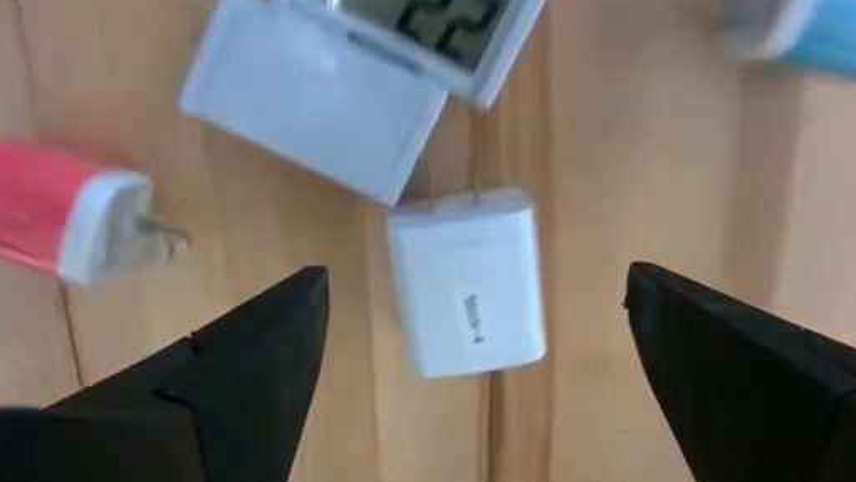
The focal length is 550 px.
Query: Align with the blue-and-white charger block: left or right? Return JSON.
Result: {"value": "right"}
Query: How far are the gripper fingertips from the white plug adapter at (462, 237), in centimeters? Return JSON.
Result: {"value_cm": 3.5}
